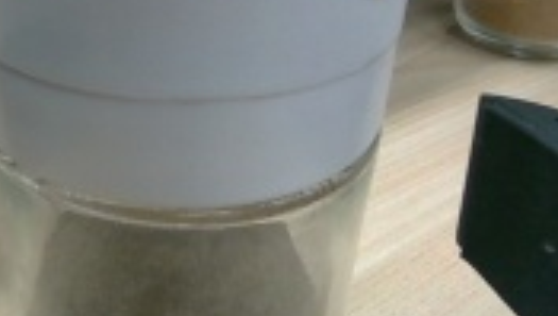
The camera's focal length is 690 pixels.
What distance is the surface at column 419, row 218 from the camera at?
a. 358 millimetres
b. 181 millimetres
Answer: b
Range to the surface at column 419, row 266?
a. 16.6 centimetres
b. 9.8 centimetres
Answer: a
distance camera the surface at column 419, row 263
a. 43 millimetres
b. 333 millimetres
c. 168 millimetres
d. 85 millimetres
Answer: c
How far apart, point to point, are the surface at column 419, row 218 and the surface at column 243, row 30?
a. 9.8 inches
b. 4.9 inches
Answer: b
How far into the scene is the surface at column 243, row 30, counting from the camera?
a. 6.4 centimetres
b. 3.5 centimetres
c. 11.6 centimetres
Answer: a
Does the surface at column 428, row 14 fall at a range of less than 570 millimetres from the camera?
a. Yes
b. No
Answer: a
